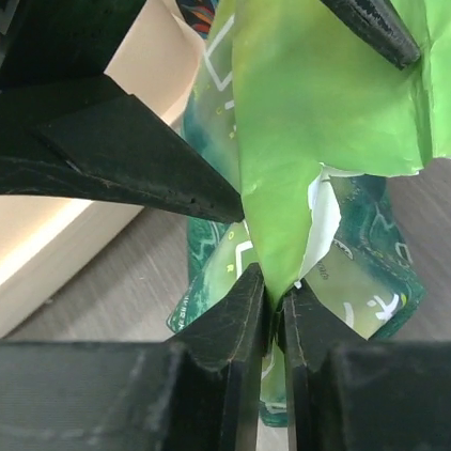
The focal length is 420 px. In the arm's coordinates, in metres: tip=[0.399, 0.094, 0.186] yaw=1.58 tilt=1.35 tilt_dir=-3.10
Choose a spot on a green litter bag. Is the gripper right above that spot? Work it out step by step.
Green litter bag: at (296, 109)
Where the gripper would land: (272, 276)
Gap right in the picture ~ 0.012 m
Gap up in the picture ~ 0.048 m
Picture right, in the arm's axes = (cos(yaw), sin(yaw)) = (cos(1.58), sin(1.58)) = (-0.009, 1.000)
Picture up, in the arm's axes = (-sin(yaw), cos(yaw)) = (-1.000, -0.009)
Move = gap right * picture right + gap up * picture up = 0.012 * (-0.009, 1.000) + 0.048 * (-1.000, -0.009) = (-0.048, 0.012) m
New position = tip + move = (0.399, 0.094) + (-0.048, 0.012) = (0.351, 0.106) m
Distance to move = sqrt((-0.048)**2 + 0.012**2) = 0.049 m
Lined up (within 0.02 m)? 0.049 >= 0.02, so no
